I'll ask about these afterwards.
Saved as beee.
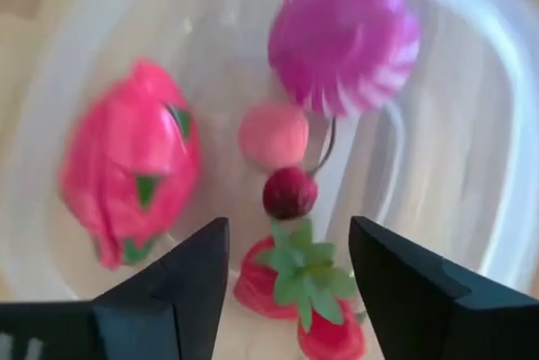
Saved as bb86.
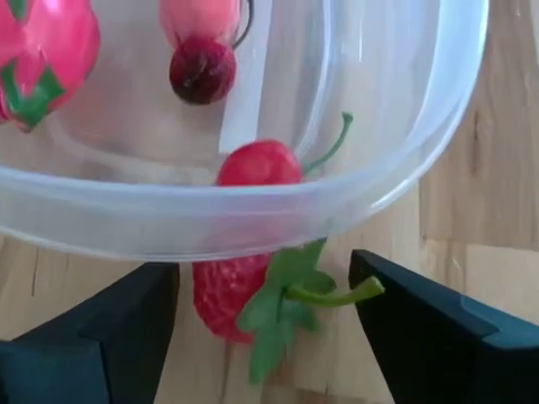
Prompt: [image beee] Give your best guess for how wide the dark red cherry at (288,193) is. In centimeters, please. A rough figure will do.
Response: 2 centimetres

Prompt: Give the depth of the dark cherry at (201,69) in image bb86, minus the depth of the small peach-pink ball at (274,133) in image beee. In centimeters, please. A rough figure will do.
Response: -3 centimetres

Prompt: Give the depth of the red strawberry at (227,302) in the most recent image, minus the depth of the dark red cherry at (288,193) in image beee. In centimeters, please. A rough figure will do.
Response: -5 centimetres

